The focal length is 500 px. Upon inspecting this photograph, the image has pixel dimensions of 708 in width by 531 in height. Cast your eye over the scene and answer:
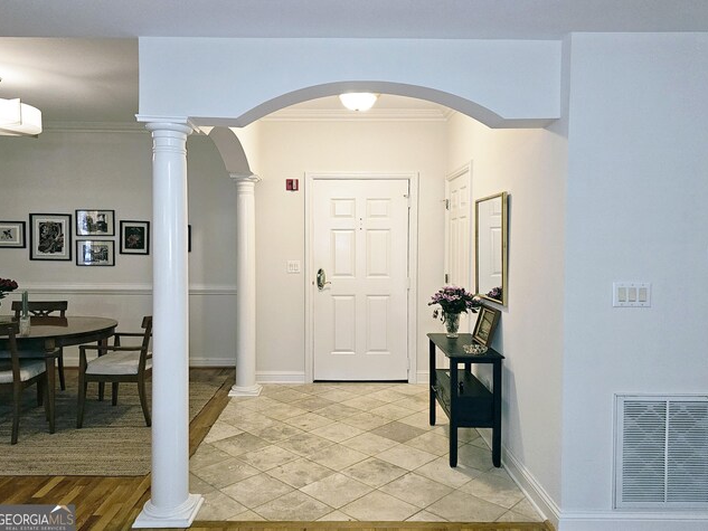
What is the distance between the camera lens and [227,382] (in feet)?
16.3

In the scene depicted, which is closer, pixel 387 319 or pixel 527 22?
pixel 527 22

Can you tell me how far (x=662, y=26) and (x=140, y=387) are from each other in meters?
3.93

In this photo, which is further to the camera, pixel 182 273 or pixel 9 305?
pixel 9 305

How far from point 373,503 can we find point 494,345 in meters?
1.33

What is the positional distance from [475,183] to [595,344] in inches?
70.8

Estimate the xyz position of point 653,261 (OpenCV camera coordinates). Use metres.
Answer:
(1.41, -0.02, 2.36)

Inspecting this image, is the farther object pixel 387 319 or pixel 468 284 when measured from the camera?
pixel 387 319

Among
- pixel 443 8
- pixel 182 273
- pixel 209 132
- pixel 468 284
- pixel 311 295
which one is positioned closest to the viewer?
pixel 443 8

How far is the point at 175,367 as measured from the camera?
2511 mm

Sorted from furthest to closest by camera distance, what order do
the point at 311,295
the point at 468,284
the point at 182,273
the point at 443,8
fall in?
1. the point at 311,295
2. the point at 468,284
3. the point at 182,273
4. the point at 443,8

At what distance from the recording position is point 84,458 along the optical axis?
10.5 ft

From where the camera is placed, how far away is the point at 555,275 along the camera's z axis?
2470 mm

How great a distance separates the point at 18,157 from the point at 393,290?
4.28 meters

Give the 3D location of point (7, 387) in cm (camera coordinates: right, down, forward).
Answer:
(-246, 87, 356)

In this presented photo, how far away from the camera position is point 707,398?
2359 mm

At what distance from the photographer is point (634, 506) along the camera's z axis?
240 cm

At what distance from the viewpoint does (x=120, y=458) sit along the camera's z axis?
3.22 meters

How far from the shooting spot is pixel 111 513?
257 cm

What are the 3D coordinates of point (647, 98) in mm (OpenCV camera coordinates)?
(1369, -779, 2341)

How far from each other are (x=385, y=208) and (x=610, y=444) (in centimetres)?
302

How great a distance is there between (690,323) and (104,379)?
379cm

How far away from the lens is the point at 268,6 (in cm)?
209
